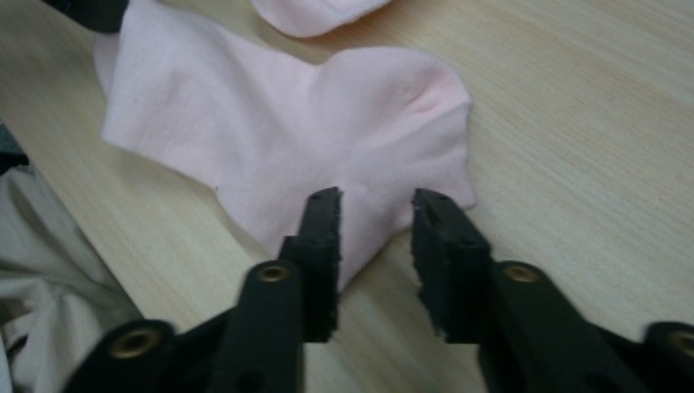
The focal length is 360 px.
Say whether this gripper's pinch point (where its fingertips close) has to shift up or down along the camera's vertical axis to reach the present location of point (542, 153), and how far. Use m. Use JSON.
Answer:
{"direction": "up", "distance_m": 0.022}

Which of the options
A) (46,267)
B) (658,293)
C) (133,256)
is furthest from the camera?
(46,267)

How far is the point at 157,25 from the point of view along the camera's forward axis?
0.439 ft

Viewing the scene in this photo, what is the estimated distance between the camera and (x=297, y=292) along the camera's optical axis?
6.5 cm

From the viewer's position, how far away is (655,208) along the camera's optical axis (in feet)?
0.385

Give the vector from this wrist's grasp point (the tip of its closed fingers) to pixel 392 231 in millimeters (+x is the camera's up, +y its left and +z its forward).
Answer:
(-5, -7, 8)

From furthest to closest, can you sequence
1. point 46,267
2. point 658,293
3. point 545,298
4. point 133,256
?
point 46,267 > point 133,256 > point 658,293 > point 545,298

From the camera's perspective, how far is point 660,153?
4.84 inches

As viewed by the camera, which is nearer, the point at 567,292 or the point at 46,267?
the point at 567,292

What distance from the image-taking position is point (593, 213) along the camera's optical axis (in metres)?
0.120

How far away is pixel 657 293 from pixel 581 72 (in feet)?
0.272

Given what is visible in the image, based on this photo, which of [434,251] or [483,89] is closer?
[434,251]

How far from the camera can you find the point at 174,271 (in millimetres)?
134

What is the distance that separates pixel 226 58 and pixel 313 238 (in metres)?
0.090

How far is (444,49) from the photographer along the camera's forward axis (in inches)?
5.86

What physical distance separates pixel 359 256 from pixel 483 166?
0.185 ft

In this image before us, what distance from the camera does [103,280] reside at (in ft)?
0.685

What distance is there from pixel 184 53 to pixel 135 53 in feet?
0.062

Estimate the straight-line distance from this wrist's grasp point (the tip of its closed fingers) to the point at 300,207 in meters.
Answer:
0.024

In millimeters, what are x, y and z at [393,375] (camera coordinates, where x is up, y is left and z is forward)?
(-57, -15, 113)

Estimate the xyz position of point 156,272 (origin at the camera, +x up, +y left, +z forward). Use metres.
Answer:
(-0.029, 0.073, 0.135)

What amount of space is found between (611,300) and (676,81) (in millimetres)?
87

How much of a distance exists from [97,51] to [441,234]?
189 millimetres

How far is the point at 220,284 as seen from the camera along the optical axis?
13.0cm

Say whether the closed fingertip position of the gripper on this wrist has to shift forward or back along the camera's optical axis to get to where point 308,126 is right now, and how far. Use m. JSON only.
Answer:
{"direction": "forward", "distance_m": 0.026}

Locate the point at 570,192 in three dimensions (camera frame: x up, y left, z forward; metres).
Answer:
(0.001, -0.078, 0.123)

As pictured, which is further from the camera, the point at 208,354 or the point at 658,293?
the point at 658,293
